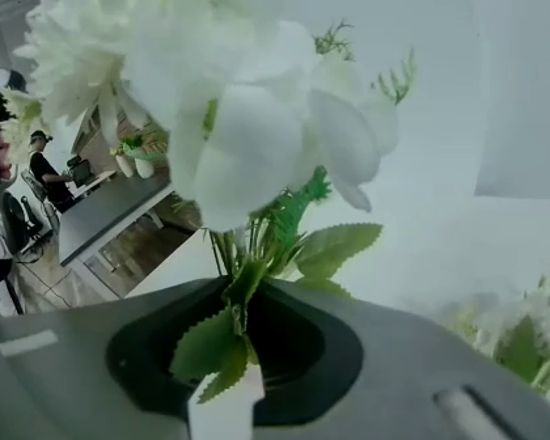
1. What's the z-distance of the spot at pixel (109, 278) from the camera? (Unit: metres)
1.581 metres, roughly.
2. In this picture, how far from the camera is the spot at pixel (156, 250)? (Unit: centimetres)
Its depth is about 175.1 centimetres.
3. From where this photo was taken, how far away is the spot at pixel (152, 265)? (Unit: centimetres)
I'd say 162.3 centimetres.
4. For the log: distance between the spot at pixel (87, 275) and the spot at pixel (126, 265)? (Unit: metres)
roughly 1.233 metres
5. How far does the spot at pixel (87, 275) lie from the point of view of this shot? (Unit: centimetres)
66.6 centimetres, roughly.
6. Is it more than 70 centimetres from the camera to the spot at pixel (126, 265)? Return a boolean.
True
